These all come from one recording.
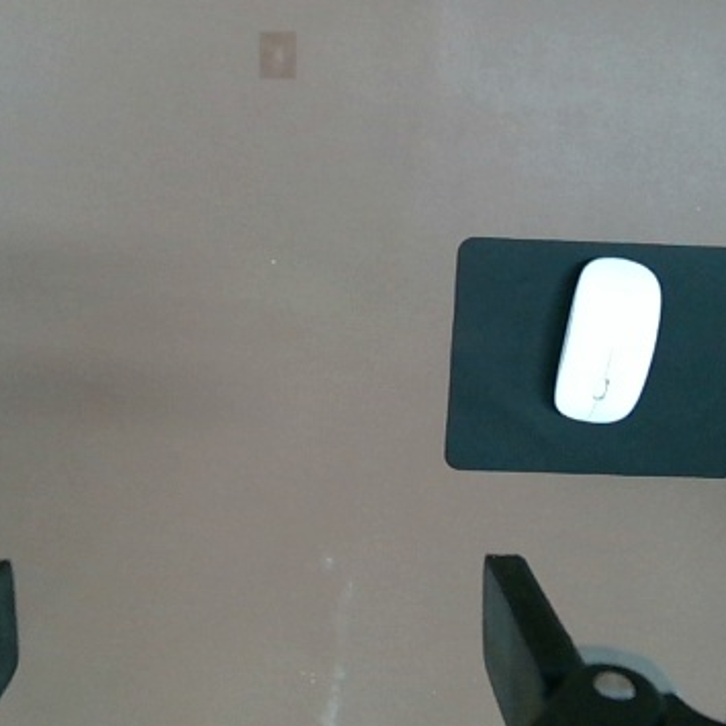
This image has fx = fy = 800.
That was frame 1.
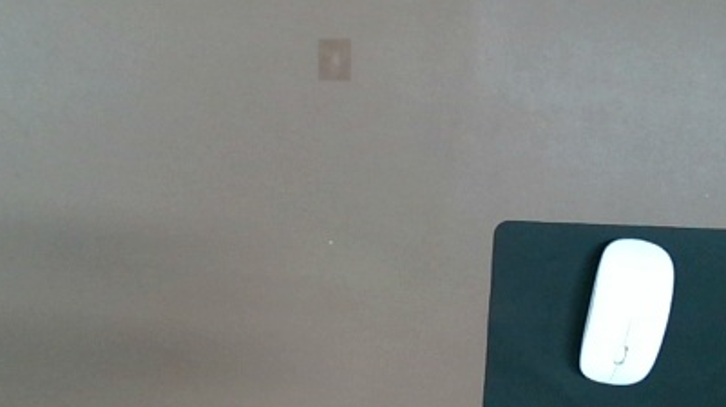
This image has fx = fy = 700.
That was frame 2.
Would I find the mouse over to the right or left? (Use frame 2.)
right
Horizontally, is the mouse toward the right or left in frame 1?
right
